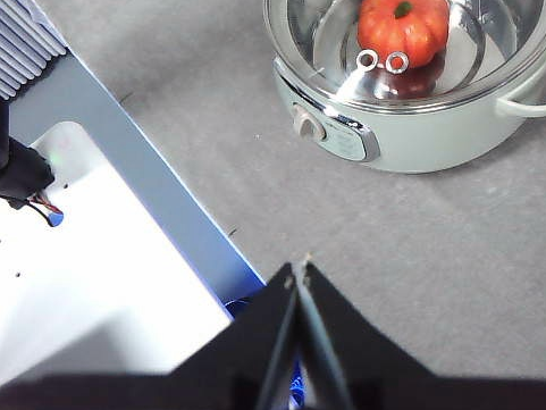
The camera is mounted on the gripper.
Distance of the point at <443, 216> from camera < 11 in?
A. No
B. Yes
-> A
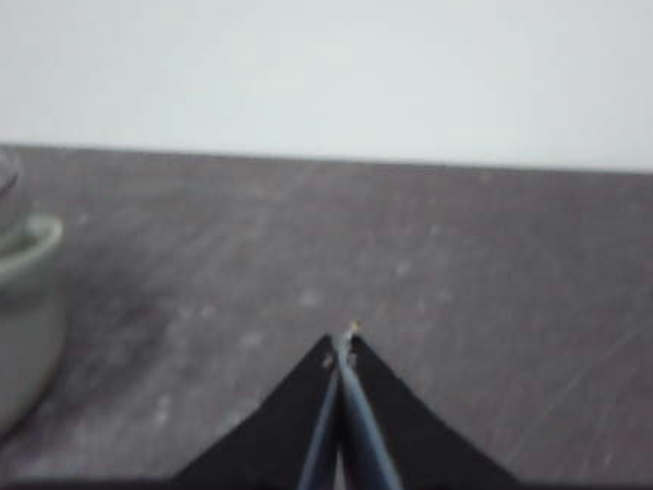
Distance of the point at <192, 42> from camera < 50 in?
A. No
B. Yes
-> B
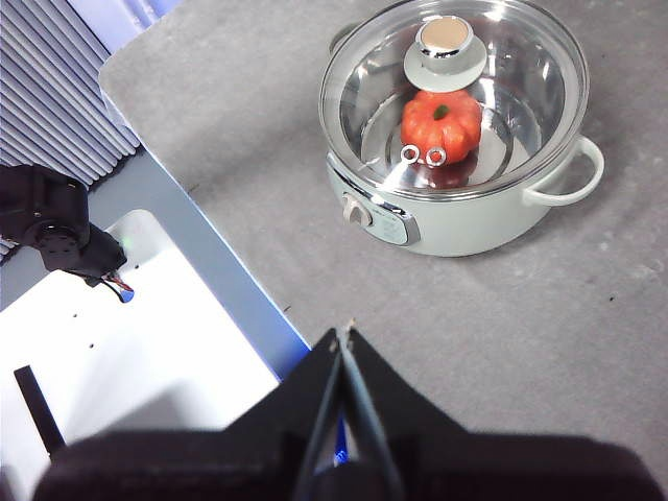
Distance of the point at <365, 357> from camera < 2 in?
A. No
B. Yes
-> A
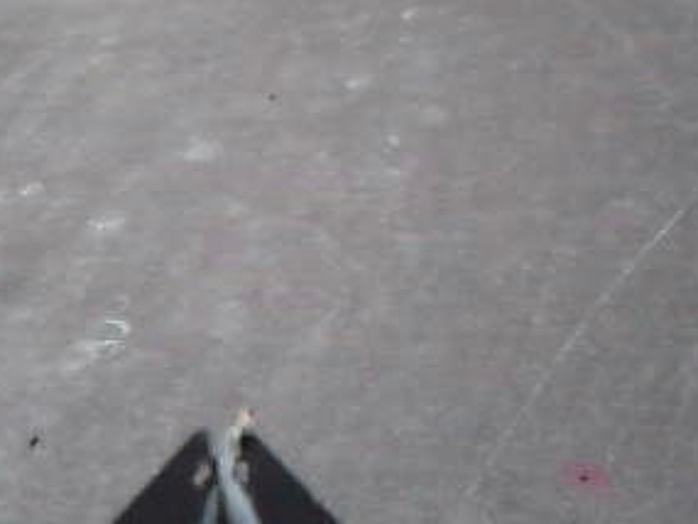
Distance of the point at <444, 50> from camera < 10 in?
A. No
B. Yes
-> A
